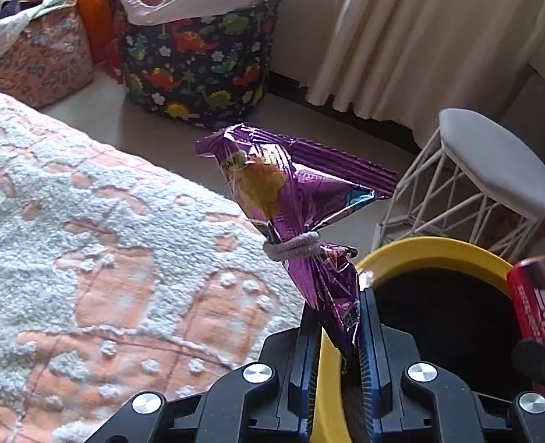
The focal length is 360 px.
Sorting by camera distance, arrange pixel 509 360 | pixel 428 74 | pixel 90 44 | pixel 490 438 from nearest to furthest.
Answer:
pixel 490 438 < pixel 509 360 < pixel 428 74 < pixel 90 44

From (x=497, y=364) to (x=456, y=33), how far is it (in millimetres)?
1064

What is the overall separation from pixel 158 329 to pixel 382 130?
50.49 inches

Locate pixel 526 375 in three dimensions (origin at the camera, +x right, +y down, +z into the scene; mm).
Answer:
(123, 79, 133)

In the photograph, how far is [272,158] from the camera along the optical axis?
0.105 m

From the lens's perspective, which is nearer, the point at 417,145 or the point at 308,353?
the point at 308,353

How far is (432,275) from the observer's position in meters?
0.281

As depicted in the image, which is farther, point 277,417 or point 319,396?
point 319,396

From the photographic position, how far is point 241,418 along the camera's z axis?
6.5cm

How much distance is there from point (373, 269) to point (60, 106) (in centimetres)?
127.7

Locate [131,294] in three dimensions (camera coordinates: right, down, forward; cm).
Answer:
(-9.3, 4.6, 21.8)

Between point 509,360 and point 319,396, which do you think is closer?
point 319,396

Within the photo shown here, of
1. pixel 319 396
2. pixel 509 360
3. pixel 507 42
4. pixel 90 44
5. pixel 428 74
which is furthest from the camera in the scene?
pixel 90 44

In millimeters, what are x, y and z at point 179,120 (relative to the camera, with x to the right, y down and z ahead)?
(-315, -330, 1129)

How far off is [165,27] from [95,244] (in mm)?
849

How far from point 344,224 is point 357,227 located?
0.129 ft

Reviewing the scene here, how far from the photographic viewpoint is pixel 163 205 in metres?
0.270

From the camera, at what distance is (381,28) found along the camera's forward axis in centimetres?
97.5

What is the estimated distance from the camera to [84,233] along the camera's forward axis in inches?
9.38

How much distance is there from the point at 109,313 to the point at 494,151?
29.50 inches

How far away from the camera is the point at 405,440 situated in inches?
2.41

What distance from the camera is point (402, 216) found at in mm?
1041

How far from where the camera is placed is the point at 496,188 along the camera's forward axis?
1.877ft
